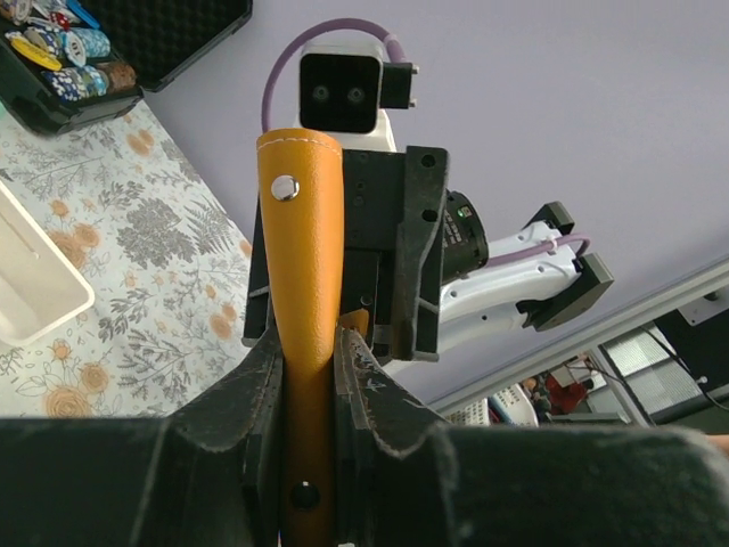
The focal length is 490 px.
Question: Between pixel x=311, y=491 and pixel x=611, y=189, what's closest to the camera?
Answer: pixel x=311, y=491

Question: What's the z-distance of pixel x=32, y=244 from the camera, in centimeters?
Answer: 37.7 centimetres

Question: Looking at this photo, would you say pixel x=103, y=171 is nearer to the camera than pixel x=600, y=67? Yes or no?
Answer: yes

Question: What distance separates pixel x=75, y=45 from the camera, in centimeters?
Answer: 56.4 centimetres

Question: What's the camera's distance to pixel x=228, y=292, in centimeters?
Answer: 69.5 centimetres

